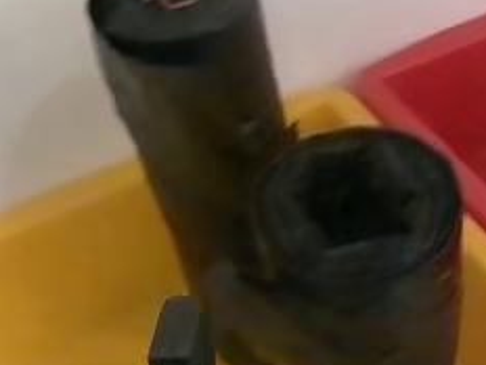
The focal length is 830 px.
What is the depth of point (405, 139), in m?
0.179
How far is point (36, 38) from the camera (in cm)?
26.4
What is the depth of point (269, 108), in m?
0.239
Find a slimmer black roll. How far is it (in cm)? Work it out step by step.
Position in the image: (179, 19)
Opposite edges: (131, 135), (278, 101)
Size in the image = √((278 - 131)² + (135 - 101)²) = 151 px
True size ≈ 4.4 cm
Depth = focal length · true size / size in the image = 830 · 4.4 / 151 = 24.2 cm
